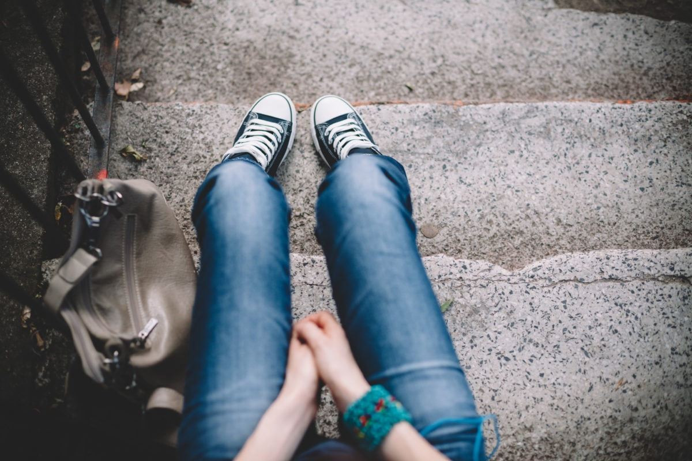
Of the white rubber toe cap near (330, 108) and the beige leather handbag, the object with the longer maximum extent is the beige leather handbag.
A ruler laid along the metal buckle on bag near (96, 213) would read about 77 millimetres.
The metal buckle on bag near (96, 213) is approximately 45 millimetres in width.
